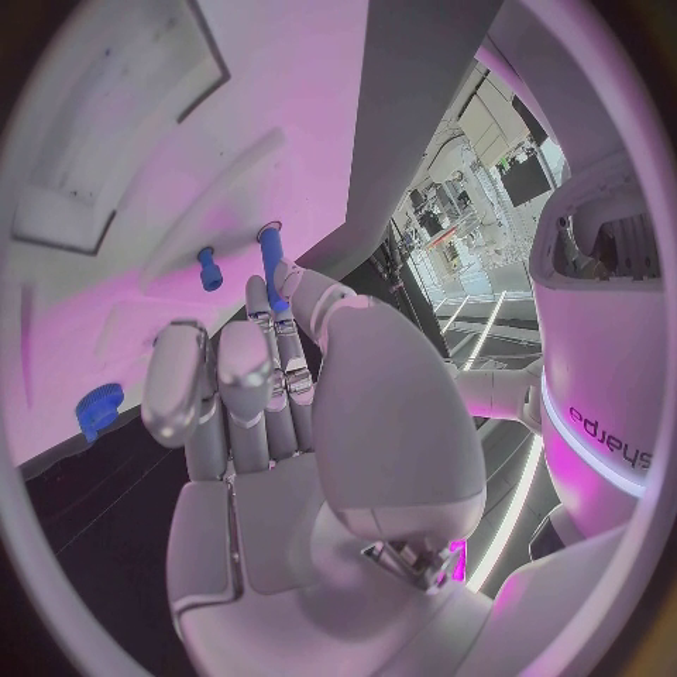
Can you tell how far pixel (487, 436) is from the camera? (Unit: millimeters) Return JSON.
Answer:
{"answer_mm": 2630}
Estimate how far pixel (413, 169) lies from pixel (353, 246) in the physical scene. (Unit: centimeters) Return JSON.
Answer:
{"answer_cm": 17.8}
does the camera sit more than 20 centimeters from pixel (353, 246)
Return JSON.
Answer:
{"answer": true}
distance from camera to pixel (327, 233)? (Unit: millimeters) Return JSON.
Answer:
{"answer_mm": 233}
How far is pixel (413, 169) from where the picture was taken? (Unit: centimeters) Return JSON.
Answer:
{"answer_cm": 22.2}
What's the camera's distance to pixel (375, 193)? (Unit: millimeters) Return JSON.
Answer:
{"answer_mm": 224}
